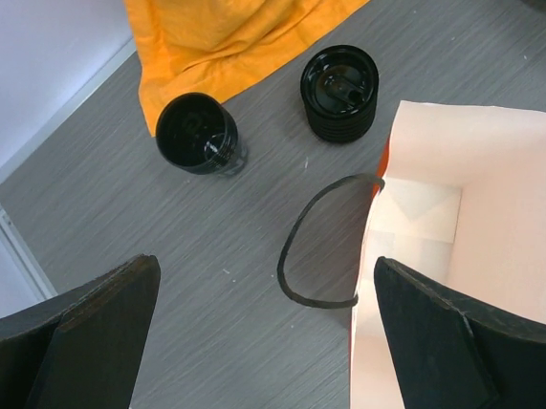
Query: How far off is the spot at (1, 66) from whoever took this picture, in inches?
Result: Maybe 21in.
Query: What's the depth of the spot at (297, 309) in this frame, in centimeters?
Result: 51cm, roughly.
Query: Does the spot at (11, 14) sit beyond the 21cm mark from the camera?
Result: Yes.
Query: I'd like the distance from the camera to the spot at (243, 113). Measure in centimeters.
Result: Roughly 55cm.
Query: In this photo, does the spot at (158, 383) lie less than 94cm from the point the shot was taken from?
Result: Yes.
